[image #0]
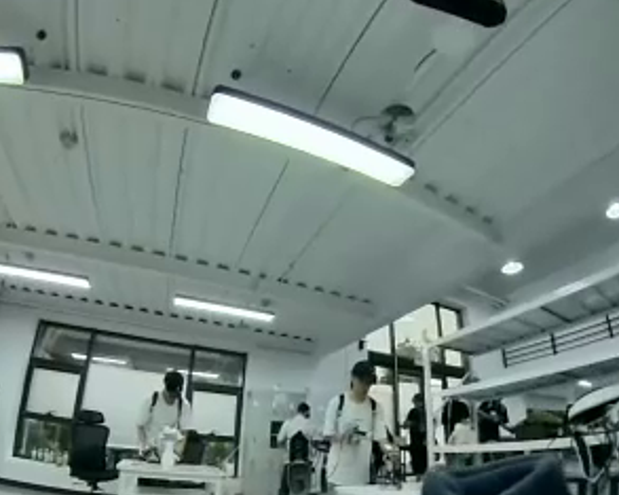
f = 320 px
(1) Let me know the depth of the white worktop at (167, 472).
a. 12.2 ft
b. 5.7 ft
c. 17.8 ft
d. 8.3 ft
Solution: b
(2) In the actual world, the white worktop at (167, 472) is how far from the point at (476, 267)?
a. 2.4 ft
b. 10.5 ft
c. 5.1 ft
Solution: b
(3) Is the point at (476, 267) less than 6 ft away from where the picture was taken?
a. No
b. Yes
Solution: a
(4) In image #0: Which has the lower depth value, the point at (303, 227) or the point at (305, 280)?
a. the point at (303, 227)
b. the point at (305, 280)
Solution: a
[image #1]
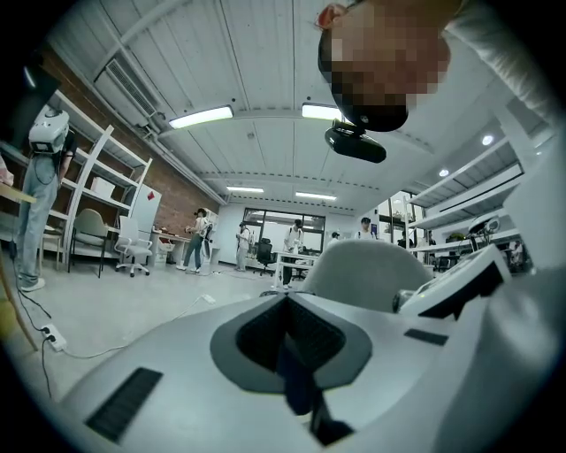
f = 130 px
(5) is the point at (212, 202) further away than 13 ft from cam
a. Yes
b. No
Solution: a
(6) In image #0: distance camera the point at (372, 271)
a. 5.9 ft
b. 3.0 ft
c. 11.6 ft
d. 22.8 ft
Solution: c
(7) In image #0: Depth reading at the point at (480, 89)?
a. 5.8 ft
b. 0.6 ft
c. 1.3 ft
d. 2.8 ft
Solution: a
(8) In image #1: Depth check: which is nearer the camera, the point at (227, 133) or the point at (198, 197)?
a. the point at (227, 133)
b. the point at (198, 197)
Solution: a
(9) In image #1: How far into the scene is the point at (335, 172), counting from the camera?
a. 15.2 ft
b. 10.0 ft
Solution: b
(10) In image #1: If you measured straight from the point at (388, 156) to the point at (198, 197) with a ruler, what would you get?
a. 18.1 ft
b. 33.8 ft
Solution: a
